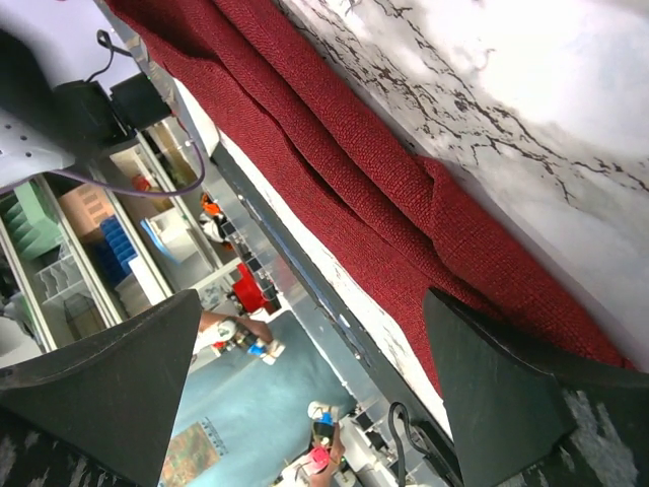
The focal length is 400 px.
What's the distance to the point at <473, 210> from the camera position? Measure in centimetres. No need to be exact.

10 cm

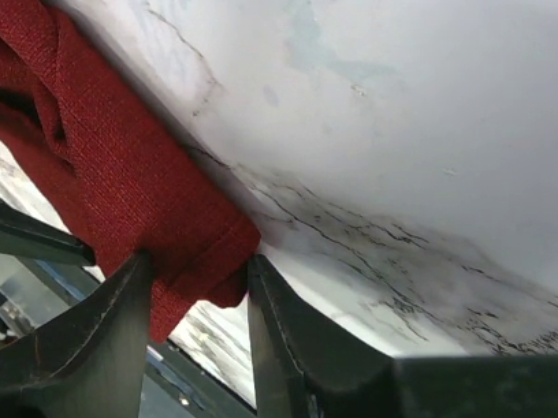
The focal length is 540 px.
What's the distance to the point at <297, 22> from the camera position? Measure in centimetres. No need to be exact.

9 cm

